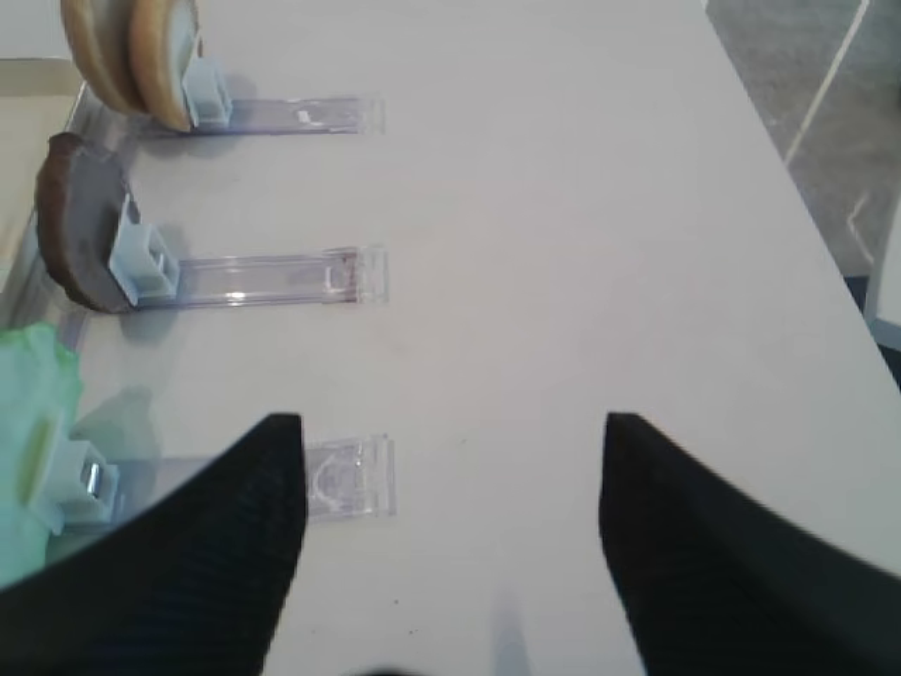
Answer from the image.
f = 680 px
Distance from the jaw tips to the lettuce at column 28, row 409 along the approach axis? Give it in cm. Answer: The gripper's remaining advance to be level with the lettuce at column 28, row 409 is 14.5cm.
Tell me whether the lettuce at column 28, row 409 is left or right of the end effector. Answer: To center on the lettuce at column 28, row 409, the arm must translate left.
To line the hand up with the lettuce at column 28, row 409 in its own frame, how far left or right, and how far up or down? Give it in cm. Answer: The sideways and vertical offset from the gripper's axis to the lettuce at column 28, row 409 is 17.2cm to the left and 7.1cm down.
